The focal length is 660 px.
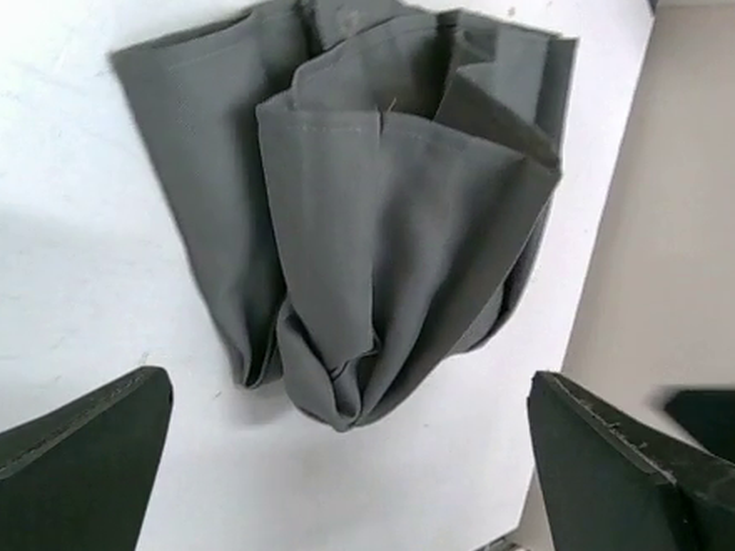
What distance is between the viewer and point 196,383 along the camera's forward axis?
0.310 meters

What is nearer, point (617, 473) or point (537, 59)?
point (617, 473)

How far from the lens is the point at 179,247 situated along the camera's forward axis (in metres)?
0.285

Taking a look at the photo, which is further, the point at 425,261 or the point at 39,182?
the point at 425,261

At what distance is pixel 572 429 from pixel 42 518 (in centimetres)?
8.7

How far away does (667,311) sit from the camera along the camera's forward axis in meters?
0.797

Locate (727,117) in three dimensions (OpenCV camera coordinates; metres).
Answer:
(0.436, -0.191, 0.796)

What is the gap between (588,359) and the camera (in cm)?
83.4

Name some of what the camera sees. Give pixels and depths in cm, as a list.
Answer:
- clothing (383,222): 28.3 cm

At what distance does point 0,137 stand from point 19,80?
0.020m

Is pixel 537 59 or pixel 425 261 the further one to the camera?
pixel 537 59

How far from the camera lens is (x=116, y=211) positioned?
25.5 centimetres

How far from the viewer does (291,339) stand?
0.987 feet

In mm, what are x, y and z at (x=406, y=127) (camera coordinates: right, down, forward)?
(16, -58, 262)

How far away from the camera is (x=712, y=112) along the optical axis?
804 mm

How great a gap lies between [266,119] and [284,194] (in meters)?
0.032

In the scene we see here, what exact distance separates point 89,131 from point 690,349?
2.428ft

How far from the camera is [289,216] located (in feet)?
0.897
